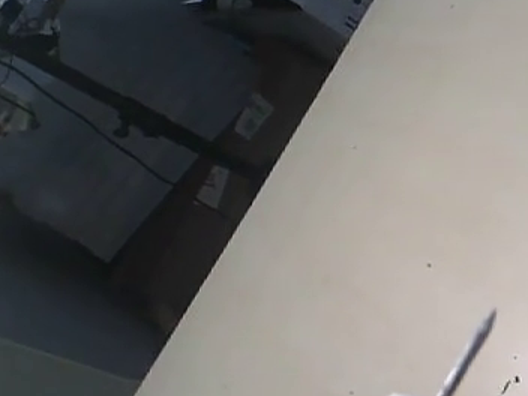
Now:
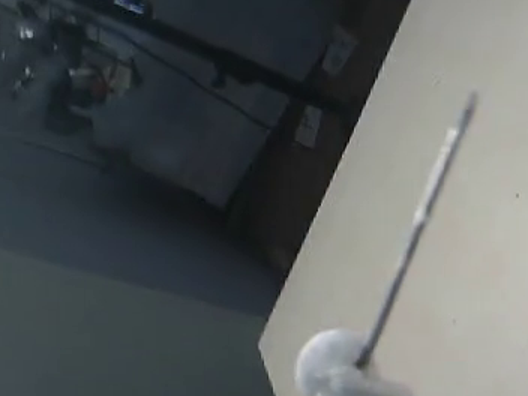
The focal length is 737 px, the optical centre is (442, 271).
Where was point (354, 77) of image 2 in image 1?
[267, 143]
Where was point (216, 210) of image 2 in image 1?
[102, 266]
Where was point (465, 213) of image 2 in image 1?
[373, 279]
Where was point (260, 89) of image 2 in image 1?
[165, 144]
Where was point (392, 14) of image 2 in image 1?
[312, 86]
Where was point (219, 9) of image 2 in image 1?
[131, 60]
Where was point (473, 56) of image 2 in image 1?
[392, 122]
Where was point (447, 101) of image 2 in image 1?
[362, 164]
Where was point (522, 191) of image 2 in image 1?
[435, 259]
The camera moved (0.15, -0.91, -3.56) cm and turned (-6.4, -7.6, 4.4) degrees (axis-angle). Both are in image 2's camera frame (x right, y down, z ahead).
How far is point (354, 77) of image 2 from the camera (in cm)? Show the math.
Same point in image 1: (267, 143)
Lens distortion: small
With the camera's turn undone = (267, 143) rotated by (6.4, 7.6, -4.4) degrees = (352, 70)
Parallax in y = 70 − 77 = -7 px, too small to triangulate
Depth ≈ 185.3 cm
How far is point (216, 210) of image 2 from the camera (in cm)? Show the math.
Same point in image 1: (102, 266)
Lens distortion: small
With the camera's turn undone = (102, 266) rotated by (6.4, 7.6, -4.4) degrees = (210, 207)
Parallax in x = 210 − 216 = -6 px, too small to triangulate
Depth ≈ 202.5 cm
